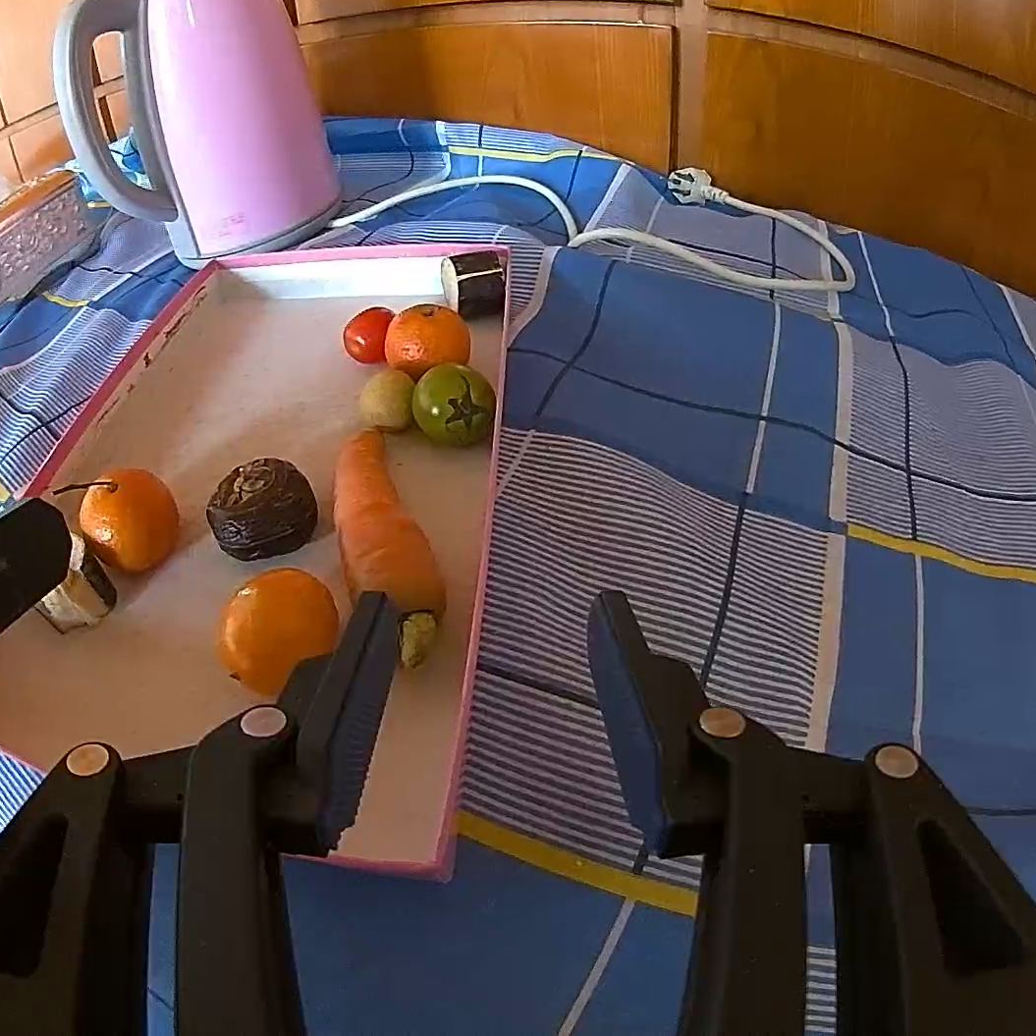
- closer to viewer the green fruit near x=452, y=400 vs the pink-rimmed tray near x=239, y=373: The green fruit
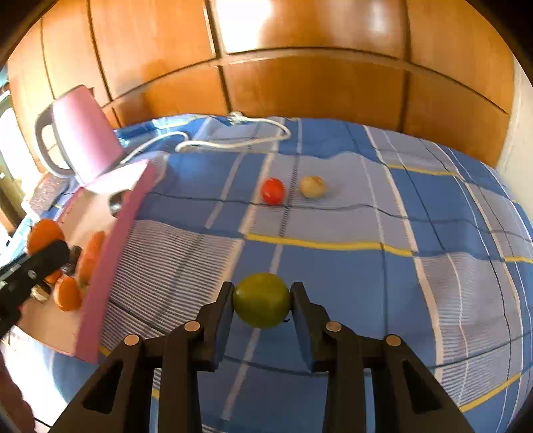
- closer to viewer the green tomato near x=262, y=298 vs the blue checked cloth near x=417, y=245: The green tomato
